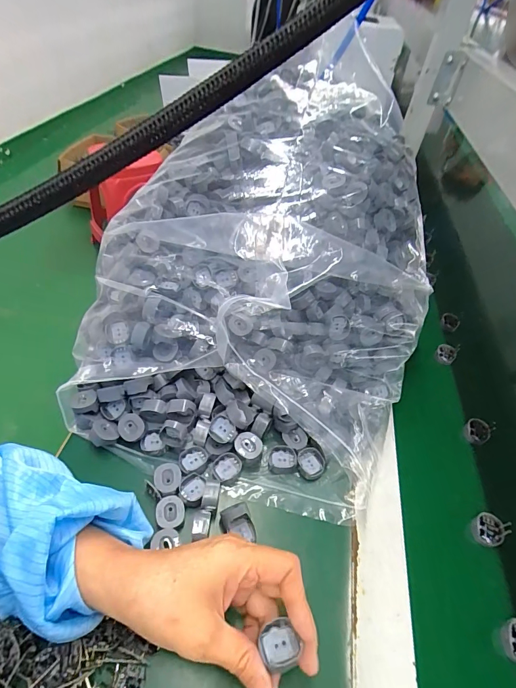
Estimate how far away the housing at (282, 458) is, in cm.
38.6
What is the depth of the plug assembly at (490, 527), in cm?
36.7
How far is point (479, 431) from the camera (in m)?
0.43
